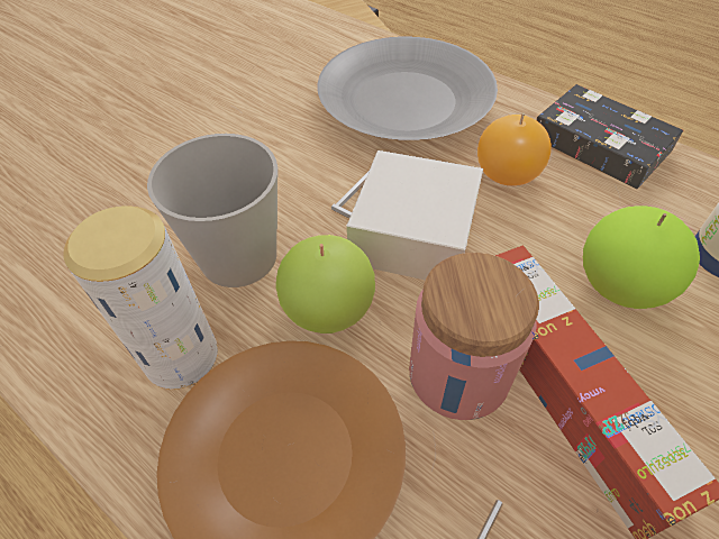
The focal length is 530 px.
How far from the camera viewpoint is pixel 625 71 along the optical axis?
195.0cm

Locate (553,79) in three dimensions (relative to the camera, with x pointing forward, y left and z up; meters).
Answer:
(1.928, -0.700, 0.687)

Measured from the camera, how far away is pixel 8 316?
0.416 m

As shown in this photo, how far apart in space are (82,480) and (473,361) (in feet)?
0.839

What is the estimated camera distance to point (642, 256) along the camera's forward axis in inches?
14.20

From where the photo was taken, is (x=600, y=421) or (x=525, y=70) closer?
(x=600, y=421)

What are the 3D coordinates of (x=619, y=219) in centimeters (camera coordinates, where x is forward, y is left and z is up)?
(38.0, -18.5, 3.6)

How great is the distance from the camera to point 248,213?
35.8cm

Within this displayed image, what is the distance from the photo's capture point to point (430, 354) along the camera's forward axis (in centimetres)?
30.8

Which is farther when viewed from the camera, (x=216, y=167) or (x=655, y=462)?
(x=216, y=167)

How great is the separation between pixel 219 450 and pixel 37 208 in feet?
0.999

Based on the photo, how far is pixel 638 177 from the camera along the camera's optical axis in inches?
18.89

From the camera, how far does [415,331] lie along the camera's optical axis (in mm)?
324

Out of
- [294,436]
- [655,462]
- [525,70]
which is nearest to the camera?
[655,462]

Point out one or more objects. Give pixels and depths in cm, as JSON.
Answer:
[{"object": "can", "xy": [143, 293], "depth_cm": 28.8}, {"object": "box", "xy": [609, 417], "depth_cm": 31.0}, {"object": "jar", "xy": [471, 334], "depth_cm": 28.3}, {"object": "plate", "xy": [407, 88], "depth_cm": 58.7}]

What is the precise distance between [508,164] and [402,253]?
5.12 inches

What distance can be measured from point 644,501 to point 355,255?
0.222 metres

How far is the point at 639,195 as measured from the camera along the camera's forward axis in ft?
1.586
